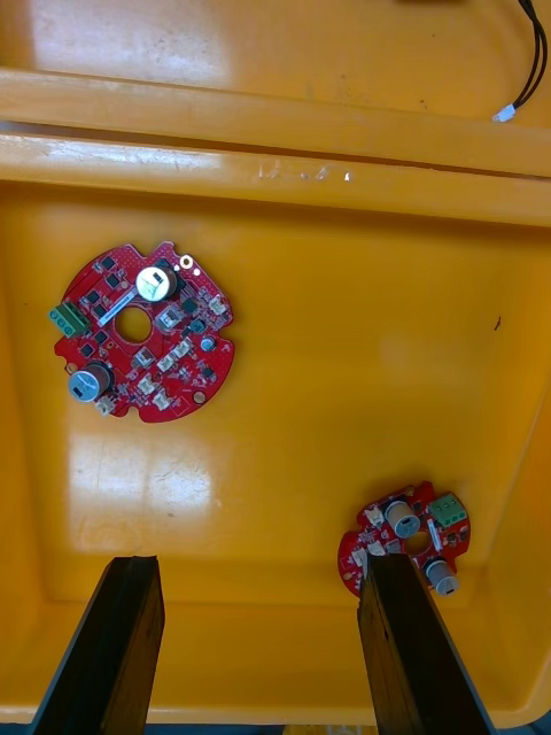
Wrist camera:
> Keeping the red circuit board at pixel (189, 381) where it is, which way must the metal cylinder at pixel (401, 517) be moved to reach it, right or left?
Left.
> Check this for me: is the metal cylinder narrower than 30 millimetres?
Yes.
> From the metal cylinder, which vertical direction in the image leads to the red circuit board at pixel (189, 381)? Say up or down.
Up.
